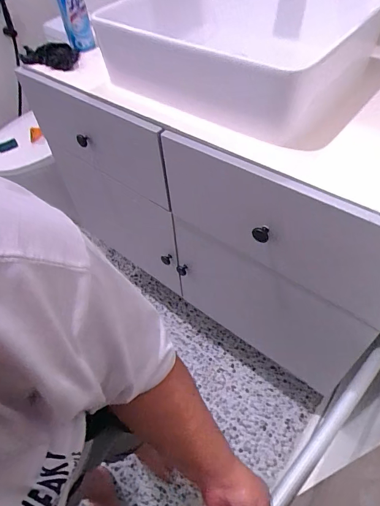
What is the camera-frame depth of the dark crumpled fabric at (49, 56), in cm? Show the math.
Opposite edges: (19, 54), (76, 63)
Physical span across the view ≈ 15.0 cm
Apparent span = √((76 − 19)² + (63 − 54)²) = 58 px
Focal length ≈ 360 px
Depth = focal length × physical span / apparent span = 360 × 15.0 / 58 = 93.1 cm
